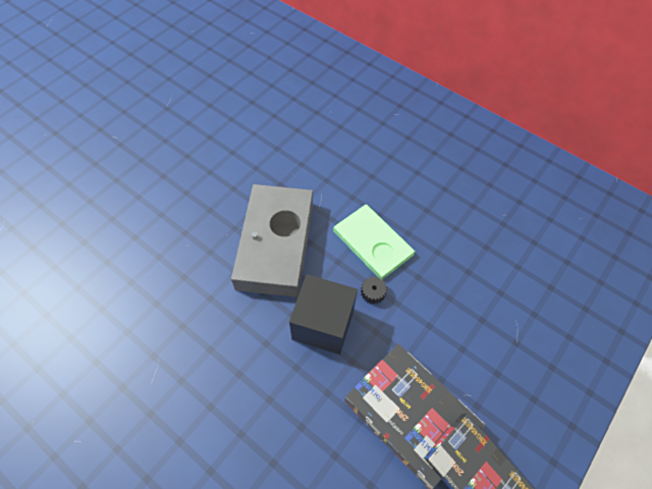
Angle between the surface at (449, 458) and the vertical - 73°
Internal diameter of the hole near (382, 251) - 1 in
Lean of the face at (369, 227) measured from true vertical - 90°
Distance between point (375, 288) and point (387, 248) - 2 in
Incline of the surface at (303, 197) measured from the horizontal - 0°
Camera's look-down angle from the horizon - 60°
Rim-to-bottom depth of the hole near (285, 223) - 1 in
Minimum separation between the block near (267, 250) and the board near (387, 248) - 1 in
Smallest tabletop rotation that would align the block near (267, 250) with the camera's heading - 6°
